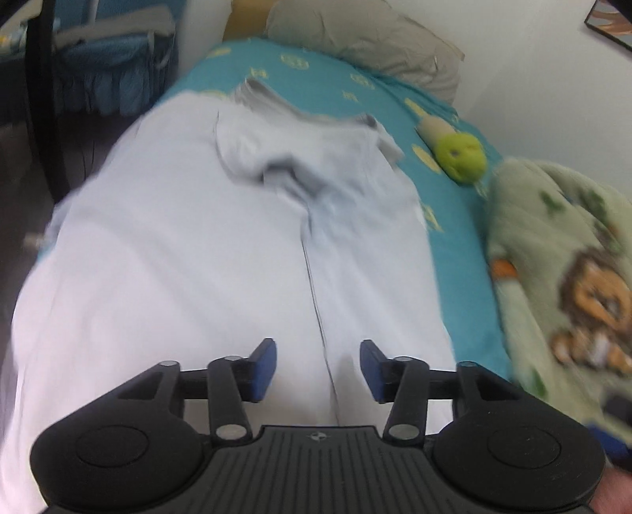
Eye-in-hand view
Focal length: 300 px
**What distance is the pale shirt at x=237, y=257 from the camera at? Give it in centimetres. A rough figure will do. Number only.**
22

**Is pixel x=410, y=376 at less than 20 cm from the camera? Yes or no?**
yes

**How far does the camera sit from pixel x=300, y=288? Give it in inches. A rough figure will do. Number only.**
9

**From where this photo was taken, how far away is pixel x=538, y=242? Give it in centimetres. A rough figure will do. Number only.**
32

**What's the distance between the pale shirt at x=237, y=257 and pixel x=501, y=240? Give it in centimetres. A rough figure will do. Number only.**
36

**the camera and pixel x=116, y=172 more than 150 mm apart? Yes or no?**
yes

